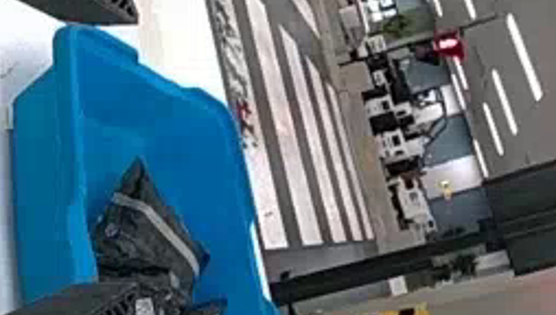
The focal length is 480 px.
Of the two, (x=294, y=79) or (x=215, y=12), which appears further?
(x=294, y=79)

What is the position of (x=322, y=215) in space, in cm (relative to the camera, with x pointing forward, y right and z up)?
(421.1, 40.4, -51.3)

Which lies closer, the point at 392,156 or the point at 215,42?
the point at 215,42

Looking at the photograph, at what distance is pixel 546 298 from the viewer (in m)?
2.08

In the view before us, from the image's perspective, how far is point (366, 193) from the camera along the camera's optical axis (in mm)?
7143

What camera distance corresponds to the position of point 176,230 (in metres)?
0.39

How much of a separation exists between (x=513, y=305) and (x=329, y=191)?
2.69m

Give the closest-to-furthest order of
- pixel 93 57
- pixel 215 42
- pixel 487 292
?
pixel 93 57
pixel 487 292
pixel 215 42

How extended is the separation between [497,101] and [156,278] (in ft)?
27.82

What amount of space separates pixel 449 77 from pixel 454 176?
1846 millimetres

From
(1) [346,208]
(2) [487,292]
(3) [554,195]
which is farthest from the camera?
(1) [346,208]

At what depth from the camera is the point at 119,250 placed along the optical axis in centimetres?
34.6

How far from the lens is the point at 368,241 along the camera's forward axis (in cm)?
619.5

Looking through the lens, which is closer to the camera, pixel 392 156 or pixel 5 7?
pixel 5 7

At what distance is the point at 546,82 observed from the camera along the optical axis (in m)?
5.77

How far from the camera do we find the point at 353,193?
5987 mm

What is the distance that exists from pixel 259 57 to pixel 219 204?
3379 millimetres

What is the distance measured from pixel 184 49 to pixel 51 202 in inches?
15.46

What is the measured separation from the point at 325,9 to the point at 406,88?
2.07 meters

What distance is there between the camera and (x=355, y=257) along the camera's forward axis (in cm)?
508.3

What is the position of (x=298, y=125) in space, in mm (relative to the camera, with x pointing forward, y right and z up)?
(4320, 196, 289)

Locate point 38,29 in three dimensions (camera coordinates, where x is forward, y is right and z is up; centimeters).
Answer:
(38.5, -18.8, 10.1)

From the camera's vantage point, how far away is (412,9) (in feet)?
24.73
